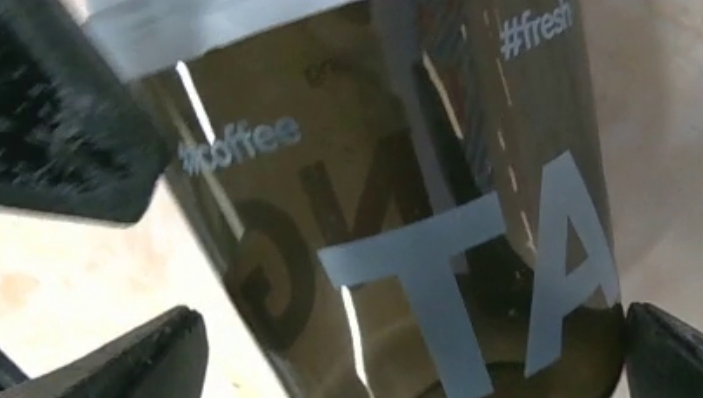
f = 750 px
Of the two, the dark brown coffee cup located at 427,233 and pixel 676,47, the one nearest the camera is the dark brown coffee cup located at 427,233.
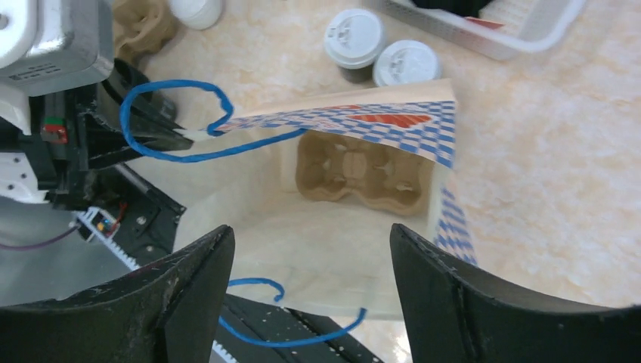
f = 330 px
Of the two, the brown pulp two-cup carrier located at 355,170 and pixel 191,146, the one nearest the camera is pixel 191,146.
